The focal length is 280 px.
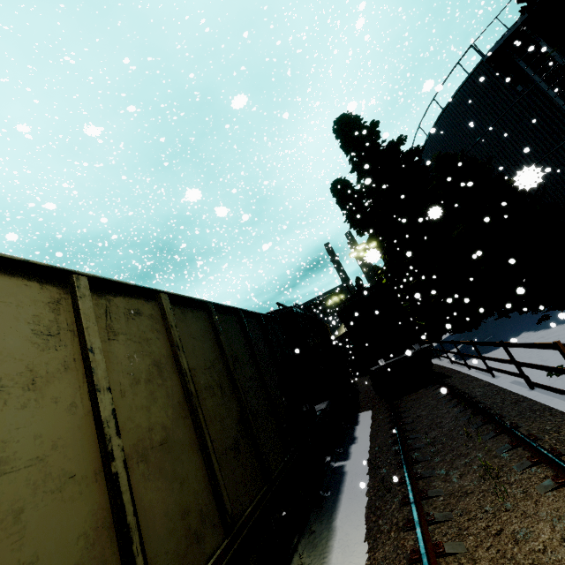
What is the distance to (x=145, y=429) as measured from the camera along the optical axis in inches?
104

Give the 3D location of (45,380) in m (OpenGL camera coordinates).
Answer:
(-1.75, -0.73, -2.09)

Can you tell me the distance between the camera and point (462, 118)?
16.6m

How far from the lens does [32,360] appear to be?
6.80 feet

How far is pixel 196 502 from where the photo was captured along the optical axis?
2.78 metres

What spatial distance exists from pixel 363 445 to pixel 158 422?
25.7ft

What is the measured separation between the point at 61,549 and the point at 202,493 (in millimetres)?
1392

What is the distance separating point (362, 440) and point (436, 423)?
99.2 inches

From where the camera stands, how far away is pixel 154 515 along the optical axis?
234cm

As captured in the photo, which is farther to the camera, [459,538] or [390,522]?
[390,522]

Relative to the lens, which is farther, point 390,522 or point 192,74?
point 192,74

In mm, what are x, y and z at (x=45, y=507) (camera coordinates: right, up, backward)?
(-1473, -1396, -1756)

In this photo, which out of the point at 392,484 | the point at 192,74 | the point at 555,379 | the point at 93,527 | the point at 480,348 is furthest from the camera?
the point at 480,348

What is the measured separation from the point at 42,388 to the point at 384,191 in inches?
728

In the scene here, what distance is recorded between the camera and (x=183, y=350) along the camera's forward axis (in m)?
3.59

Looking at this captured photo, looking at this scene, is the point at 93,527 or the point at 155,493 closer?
the point at 93,527

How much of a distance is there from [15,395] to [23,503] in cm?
64

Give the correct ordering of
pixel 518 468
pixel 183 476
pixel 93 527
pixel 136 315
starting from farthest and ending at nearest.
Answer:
pixel 518 468 > pixel 136 315 > pixel 183 476 > pixel 93 527

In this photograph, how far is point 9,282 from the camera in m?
2.18

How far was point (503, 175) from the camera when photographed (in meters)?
11.6

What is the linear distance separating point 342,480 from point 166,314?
6065 mm

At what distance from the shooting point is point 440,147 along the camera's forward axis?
18.8 m

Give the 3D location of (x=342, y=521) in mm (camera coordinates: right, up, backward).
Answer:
(1102, -4352, -5148)
